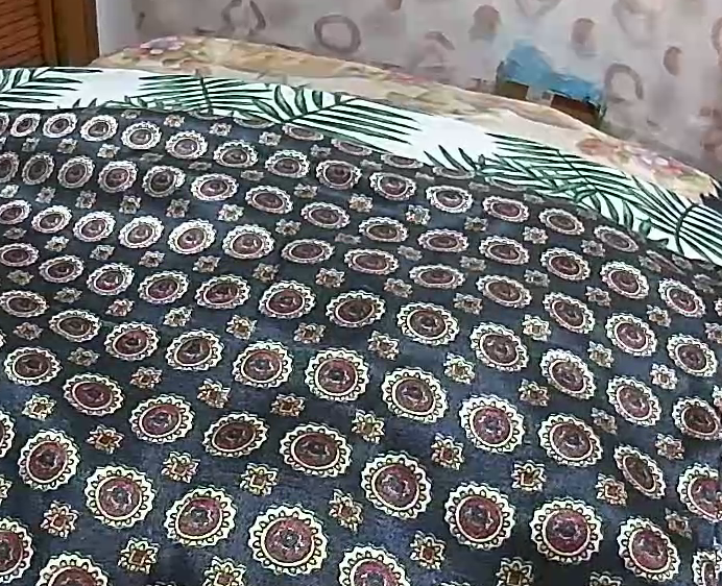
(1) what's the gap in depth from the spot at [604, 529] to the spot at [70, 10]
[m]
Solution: 1.15 m more distance.
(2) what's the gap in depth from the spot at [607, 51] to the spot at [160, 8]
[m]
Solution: 0.28 m more distance.
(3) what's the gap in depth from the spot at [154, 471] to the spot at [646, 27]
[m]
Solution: 1.61 m more distance.
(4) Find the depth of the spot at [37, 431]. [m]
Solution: Roughly 0.15 m from the viewpoint.
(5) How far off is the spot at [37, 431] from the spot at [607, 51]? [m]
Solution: It's about 2.05 m.
